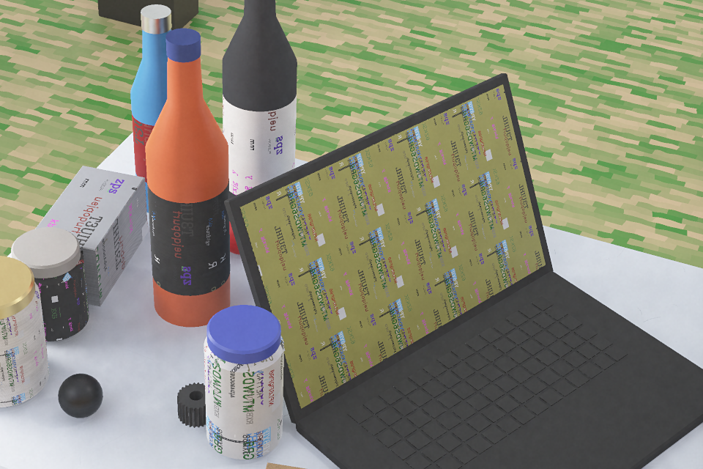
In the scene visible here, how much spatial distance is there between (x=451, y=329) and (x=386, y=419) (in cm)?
14.3

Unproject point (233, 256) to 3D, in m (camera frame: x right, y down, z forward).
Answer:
(-0.123, 0.023, 1.435)

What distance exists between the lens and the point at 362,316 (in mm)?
1268

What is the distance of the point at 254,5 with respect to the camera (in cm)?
133.6

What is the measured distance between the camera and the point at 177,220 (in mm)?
1266

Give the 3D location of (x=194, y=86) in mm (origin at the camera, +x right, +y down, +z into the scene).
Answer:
(-138, -130, 1208)

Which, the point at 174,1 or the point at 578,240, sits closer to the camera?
the point at 578,240

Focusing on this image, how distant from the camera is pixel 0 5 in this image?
3.65 m

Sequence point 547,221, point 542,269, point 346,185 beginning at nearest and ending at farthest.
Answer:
point 346,185 → point 542,269 → point 547,221

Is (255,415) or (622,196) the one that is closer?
(255,415)

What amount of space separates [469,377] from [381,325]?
95 millimetres

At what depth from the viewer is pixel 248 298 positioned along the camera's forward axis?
138.2cm

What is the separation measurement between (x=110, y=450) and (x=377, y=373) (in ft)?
0.84

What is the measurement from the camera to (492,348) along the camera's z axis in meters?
1.32

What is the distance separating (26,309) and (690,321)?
65.2 centimetres

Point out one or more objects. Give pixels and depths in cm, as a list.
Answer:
- ball (80, 396): 121.4 cm
- jar (244, 382): 114.4 cm

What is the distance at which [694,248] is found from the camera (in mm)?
2930

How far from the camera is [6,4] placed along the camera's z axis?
3654 millimetres
